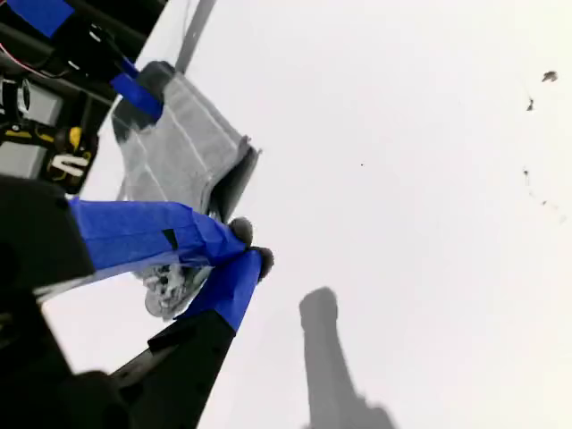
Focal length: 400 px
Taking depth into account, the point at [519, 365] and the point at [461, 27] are 11 cm apart.
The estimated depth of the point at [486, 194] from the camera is 11 cm.
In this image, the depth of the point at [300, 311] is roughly 16 cm.
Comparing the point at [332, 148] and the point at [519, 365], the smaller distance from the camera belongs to the point at [519, 365].
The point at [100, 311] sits 36 cm from the camera.
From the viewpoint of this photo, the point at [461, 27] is 14 cm away.
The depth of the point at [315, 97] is 20 cm.
